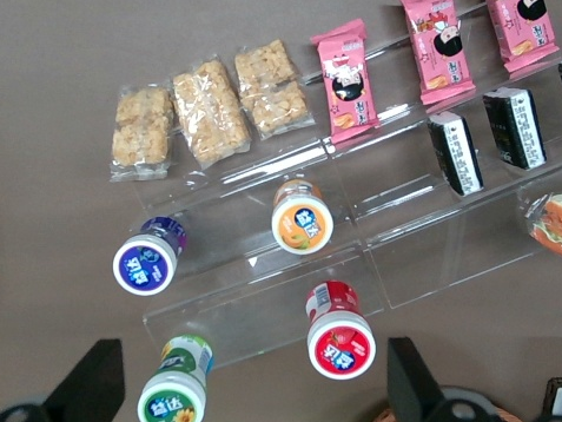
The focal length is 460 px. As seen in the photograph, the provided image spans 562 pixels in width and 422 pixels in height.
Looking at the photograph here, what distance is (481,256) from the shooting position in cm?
59.7

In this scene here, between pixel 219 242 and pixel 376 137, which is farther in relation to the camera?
pixel 219 242

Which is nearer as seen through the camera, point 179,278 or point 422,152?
point 422,152

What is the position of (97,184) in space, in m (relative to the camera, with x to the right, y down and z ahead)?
(-0.232, -0.034, 0.573)

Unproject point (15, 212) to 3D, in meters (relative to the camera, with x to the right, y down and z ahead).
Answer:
(-0.339, 0.002, 0.583)

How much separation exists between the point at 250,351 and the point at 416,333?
267mm

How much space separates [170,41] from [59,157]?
0.657 ft

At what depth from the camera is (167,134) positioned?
520mm

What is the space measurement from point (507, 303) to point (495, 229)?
0.110 m

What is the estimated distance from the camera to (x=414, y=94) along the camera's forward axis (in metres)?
0.541

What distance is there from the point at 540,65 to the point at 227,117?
0.343 meters

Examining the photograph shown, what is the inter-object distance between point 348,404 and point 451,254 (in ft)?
0.859

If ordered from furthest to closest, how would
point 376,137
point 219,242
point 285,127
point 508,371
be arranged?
point 508,371 → point 219,242 → point 376,137 → point 285,127

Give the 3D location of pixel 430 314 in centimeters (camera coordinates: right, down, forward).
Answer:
(20.3, 13.9, 62.0)

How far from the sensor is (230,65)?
1.751 feet

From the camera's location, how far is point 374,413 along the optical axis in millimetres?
661

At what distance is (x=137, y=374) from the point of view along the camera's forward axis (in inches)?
25.37

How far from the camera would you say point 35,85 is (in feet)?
1.775

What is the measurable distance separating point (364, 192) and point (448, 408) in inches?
19.11

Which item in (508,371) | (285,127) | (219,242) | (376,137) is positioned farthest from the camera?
(508,371)

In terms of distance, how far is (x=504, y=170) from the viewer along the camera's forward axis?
46.1 centimetres

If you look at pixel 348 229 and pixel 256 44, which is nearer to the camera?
pixel 256 44

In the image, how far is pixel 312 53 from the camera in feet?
1.740
